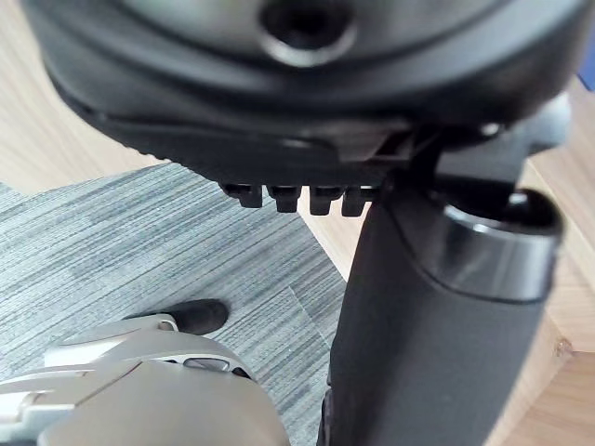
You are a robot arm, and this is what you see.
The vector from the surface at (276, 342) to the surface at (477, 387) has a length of 22.2 inches.
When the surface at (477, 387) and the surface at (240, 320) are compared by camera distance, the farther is the surface at (240, 320).
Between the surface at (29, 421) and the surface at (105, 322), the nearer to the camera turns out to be the surface at (29, 421).
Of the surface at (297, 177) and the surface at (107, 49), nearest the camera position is the surface at (107, 49).
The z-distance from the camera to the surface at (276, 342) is 22.4 inches.
